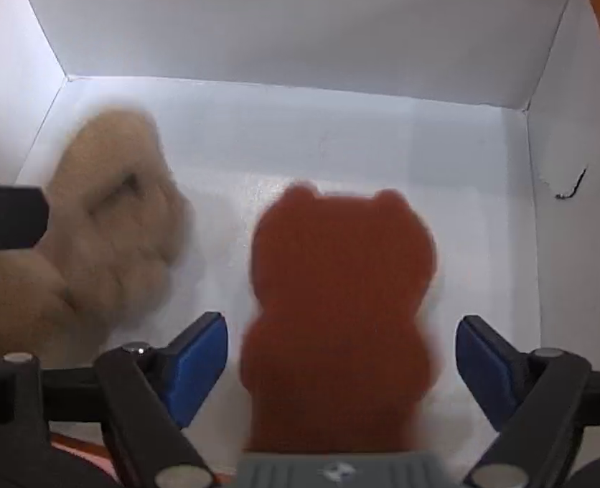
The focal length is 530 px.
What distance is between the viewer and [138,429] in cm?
7.0

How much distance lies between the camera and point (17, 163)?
276 mm

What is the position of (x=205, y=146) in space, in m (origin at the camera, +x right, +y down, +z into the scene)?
(-0.050, -0.051, 0.280)

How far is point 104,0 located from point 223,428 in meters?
0.216

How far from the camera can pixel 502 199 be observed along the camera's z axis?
0.832 feet

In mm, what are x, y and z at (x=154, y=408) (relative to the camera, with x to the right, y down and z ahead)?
(-22, 25, 76)

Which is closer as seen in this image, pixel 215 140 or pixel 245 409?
pixel 245 409

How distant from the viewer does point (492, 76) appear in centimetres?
25.6

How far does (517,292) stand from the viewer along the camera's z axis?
0.233m

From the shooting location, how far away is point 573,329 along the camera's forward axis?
0.613ft

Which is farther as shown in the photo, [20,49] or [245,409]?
[20,49]

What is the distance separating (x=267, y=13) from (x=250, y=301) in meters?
0.137

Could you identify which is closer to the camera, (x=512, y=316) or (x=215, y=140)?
(x=512, y=316)

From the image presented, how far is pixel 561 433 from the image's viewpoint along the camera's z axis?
66 millimetres

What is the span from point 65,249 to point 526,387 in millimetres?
155

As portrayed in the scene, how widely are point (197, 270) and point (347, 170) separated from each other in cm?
8.9

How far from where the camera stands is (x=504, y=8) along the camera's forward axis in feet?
0.706
